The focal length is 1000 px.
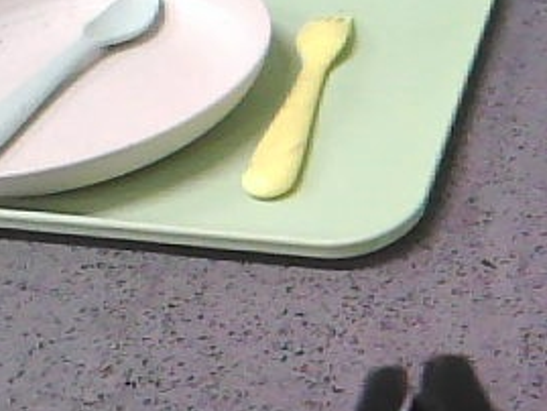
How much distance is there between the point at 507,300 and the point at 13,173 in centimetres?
19.7

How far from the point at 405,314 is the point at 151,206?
0.124 meters

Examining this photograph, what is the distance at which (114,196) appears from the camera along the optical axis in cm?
43.1

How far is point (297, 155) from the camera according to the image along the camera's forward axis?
42.7 centimetres

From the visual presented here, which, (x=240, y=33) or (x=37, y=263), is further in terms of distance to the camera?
(x=240, y=33)

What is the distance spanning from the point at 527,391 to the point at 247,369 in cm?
9.4

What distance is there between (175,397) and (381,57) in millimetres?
219

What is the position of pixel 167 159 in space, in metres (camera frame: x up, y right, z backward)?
(0.020, -0.045, -0.447)

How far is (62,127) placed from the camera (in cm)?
47.1

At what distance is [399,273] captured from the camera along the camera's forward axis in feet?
1.211

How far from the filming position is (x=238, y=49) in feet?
1.633

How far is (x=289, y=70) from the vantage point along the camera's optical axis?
0.494 meters

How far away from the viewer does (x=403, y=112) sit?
1.472 feet

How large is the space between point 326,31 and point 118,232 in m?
0.170

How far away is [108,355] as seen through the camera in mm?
363

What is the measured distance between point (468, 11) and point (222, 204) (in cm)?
18.8

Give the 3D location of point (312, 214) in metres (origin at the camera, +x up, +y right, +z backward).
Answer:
(-0.004, 0.015, -0.401)

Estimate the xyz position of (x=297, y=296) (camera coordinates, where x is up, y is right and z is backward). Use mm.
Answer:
(-33, 9, -370)

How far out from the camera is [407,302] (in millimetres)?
357
